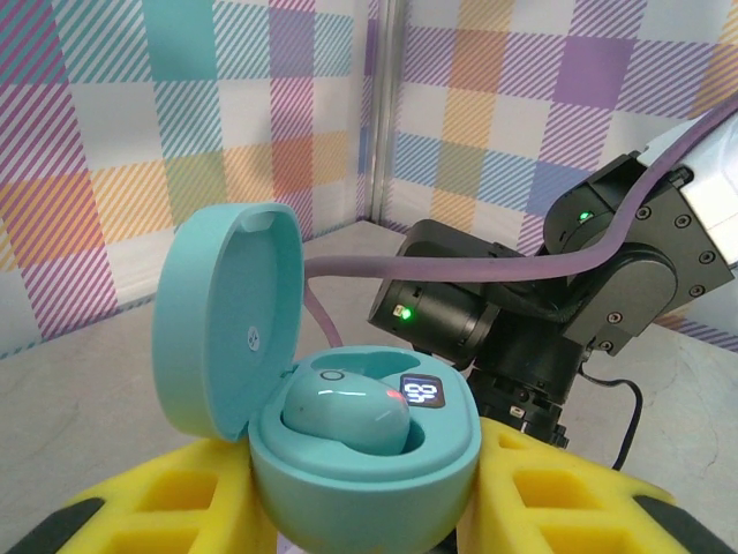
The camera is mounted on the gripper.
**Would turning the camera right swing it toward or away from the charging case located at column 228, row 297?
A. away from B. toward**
A. away from

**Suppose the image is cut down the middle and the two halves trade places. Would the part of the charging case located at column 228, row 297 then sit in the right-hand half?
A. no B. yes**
B. yes

